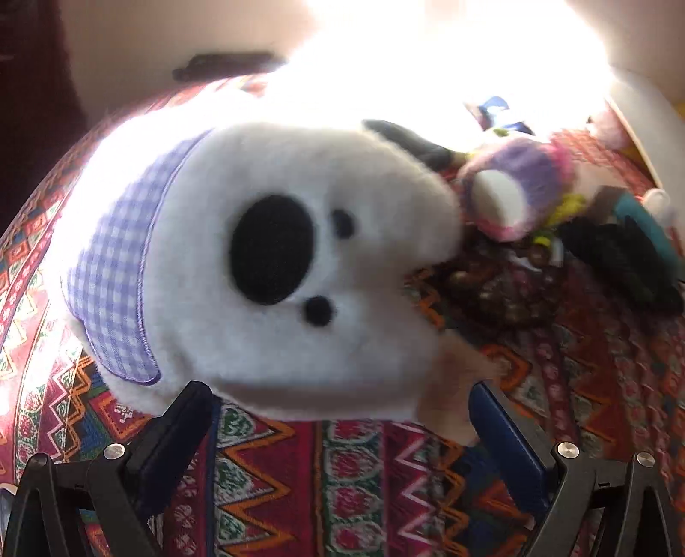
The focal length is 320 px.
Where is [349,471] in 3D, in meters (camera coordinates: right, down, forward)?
(0.003, 0.080, 0.122)

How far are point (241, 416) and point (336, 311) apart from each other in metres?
0.075

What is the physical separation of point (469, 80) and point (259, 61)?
40.8 cm

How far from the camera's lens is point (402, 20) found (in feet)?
1.373

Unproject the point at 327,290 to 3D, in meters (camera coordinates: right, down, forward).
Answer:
(-0.005, 0.001, 0.100)

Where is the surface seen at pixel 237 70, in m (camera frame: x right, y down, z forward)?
(-0.190, -0.394, 0.460)

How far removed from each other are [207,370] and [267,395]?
0.89 inches

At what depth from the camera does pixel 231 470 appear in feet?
0.385

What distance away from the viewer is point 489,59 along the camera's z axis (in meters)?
0.460

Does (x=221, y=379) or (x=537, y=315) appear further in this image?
(x=537, y=315)

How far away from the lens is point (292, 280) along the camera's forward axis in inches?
3.87

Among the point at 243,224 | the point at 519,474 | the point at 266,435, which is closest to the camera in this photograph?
the point at 519,474

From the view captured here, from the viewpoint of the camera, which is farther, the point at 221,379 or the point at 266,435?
the point at 266,435

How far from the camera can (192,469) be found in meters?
0.115

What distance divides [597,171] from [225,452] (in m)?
0.334

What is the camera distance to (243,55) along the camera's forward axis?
0.460m

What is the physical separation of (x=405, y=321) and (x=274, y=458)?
0.082 metres

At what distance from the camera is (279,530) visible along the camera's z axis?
0.339 feet

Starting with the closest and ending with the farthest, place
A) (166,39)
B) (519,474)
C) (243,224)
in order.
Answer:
(519,474) < (243,224) < (166,39)

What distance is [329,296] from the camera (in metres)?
0.101

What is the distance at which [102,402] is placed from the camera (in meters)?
0.124

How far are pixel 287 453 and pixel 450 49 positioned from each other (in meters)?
0.660

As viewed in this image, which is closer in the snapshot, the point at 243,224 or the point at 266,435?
the point at 243,224
